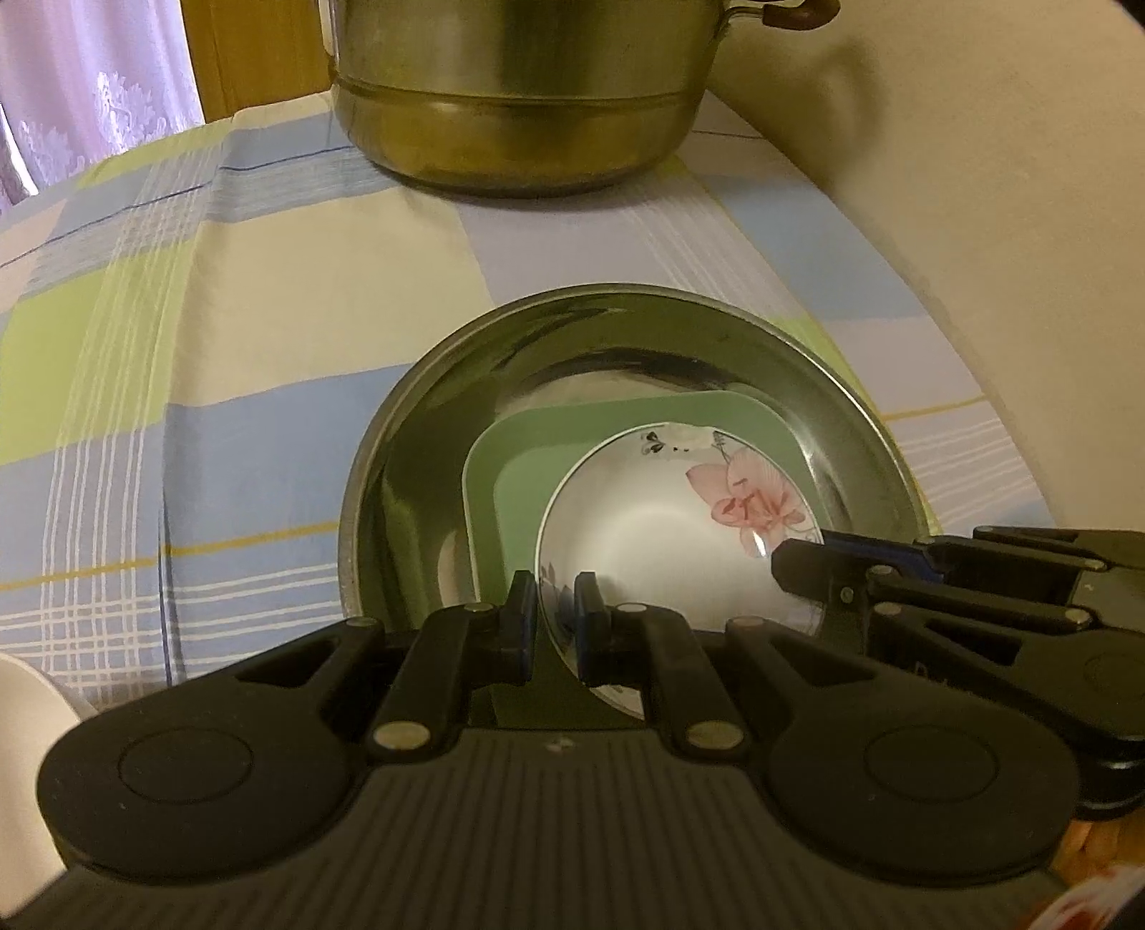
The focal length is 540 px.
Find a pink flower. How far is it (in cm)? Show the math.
Pixel: (749, 495)
Endpoints: (717, 522), (775, 468)
Span in pixels = sqrt((775 - 717)**2 + (522 - 468)**2) = 79 px
Physical span ~ 2.9 cm
Distance from the camera = focal length * physical span / span in pixels = 540 * 2.9 / 79 = 19.8 cm
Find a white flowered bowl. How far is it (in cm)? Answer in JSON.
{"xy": [678, 514], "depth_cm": 18.9}
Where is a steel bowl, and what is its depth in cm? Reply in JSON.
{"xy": [598, 340], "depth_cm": 21.3}
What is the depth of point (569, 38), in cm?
20.1
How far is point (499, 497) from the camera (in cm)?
19.7
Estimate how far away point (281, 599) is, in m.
0.172
